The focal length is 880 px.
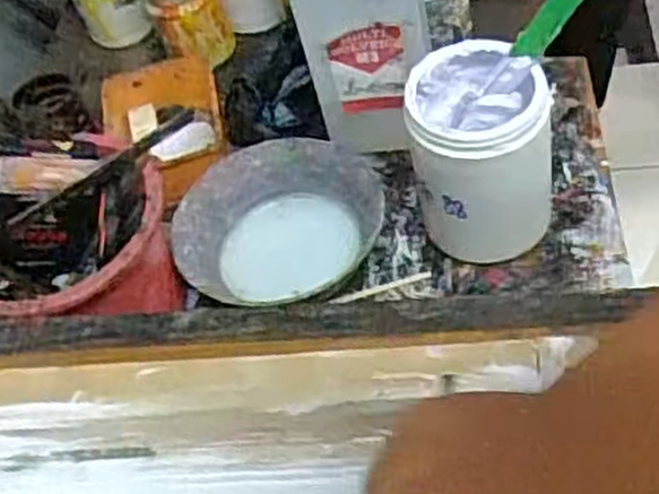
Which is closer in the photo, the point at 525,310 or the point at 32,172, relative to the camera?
the point at 525,310

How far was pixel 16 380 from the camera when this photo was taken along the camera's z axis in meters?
0.457

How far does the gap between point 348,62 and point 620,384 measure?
45.2cm

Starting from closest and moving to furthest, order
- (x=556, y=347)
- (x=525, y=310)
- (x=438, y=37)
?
(x=556, y=347)
(x=525, y=310)
(x=438, y=37)

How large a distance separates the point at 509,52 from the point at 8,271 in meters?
0.380

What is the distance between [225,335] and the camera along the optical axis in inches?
19.67

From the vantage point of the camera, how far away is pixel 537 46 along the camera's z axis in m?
0.588

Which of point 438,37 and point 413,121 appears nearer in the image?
point 413,121

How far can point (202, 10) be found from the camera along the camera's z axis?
33.26 inches

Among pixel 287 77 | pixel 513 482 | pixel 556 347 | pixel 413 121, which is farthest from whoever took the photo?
pixel 287 77

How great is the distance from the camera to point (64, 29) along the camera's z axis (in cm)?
96.3

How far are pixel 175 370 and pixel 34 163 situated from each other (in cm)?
22.2

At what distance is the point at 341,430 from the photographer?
0.443 m

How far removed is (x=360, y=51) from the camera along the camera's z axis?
0.685 meters

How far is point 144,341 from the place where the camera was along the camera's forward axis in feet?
1.662

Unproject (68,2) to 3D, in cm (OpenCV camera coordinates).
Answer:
(-26.6, -25.1, 94.8)

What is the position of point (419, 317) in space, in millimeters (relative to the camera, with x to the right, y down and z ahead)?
(50, 39, 484)

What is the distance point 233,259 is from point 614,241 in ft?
1.001

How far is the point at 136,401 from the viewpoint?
1.443 ft

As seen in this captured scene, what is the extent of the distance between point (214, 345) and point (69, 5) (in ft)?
1.900

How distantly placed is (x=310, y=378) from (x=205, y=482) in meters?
0.074

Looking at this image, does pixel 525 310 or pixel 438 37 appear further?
pixel 438 37

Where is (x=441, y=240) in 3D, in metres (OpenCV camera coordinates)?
(0.085, -0.005, 0.660)
